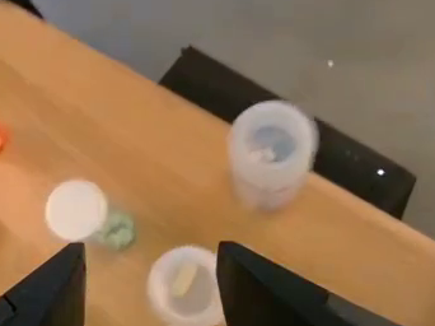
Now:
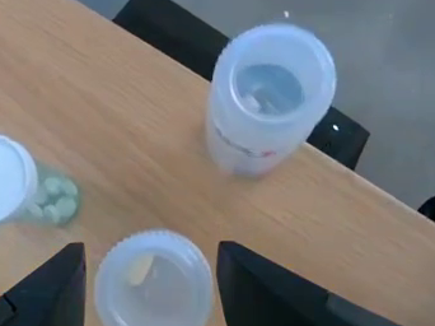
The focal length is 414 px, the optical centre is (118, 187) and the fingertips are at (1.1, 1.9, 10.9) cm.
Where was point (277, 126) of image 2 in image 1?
[280, 170]
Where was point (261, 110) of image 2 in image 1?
[264, 159]
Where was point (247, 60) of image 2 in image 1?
[251, 126]
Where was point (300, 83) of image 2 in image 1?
[290, 140]
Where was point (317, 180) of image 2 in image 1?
[328, 211]
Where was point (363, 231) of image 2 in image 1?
[366, 252]
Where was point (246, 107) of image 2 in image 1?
[253, 158]
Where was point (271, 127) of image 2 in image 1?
[275, 171]
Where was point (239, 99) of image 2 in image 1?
[248, 152]
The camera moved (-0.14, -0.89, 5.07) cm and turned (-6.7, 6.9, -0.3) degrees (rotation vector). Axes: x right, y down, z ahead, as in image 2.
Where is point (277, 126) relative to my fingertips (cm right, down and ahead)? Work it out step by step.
Match in image 1: (280, 170)
Lens distortion: small
Without the rotation = (280, 170) rotated by (6.7, -6.9, 0.3) degrees = (226, 123)
Parallax in x = 226 − 277 = -51 px
Pixels from centre = 226 − 118 = 108 px
Depth = (focal length × move right − pixels from centre × move ahead) ÷ parallax = (414 × (-0.14) − 108 × 5.07) ÷ (-51) = (-57.96 − 547.56) ÷ (-51) = -605.52 ÷ (-51) = 11.9 cm
Right of the camera = (x − centre x) × depth ÷ focal length = (277 − 118) × 11.9 ÷ 414 = 4.6 cm
Down from the camera = (y − centre y) × depth ÷ focal length = (126 − 187) × 11.9 ÷ 414 = -1.8 cm
Offset = (right, down, depth) − fingertips = (4.6, -1.8, 11.9) − (1.1, 1.9, 10.9) = (3.5, -3.7, 1.0) cm
Between the fingers? no
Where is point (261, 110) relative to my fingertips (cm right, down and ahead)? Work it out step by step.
Match in image 1: (264, 159)
Lens distortion: small
Without the rotation = (264, 159) rotated by (6.7, -6.9, 0.3) degrees = (212, 112)
Parallax in x = 212 − 261 = -49 px
Pixels from centre = 212 − 118 = 94 px
Depth = (focal length × move right − pixels from centre × move ahead) ÷ parallax = (414 × (-0.14) − 94 × 5.07) ÷ (-49) = (-57.96 − 476.58) ÷ (-49) = -534.54 ÷ (-49) = 10.9 cm
Right of the camera = (x − centre x) × depth ÷ focal length = (261 − 118) × 10.9 ÷ 414 = 3.8 cm
Down from the camera = (y − centre y) × depth ÷ focal length = (110 − 187) × 10.9 ÷ 414 = -2.0 cm
Offset = (right, down, depth) − fingertips = (3.8, -2.0, 10.9) − (1.1, 1.9, 10.9) = (2.7, -3.9, 0.0) cm
Between the fingers? no
